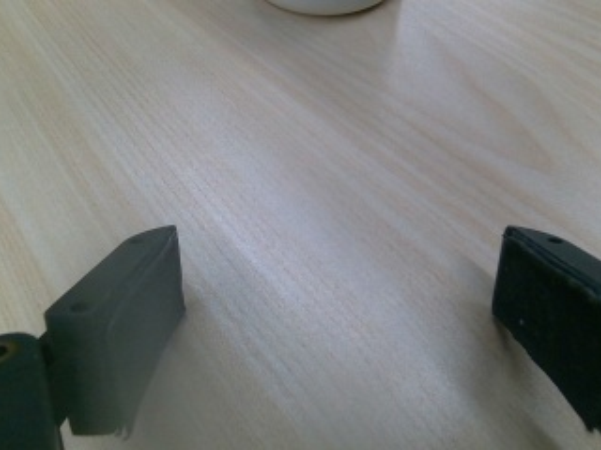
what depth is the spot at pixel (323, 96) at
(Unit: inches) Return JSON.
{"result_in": 5.5}
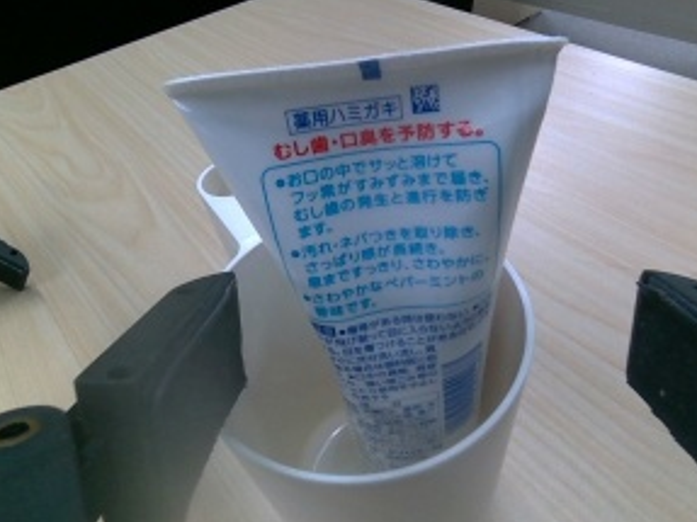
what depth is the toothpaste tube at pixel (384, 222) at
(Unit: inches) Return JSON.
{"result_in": 3.6}
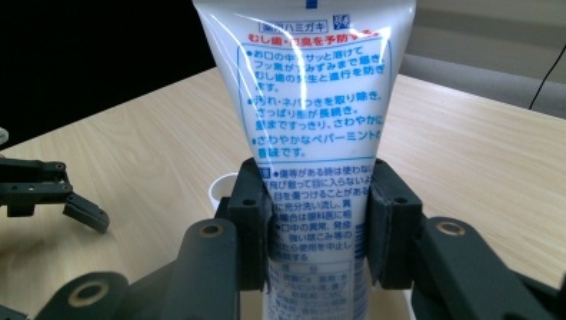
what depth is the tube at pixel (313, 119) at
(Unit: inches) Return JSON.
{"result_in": 3.2}
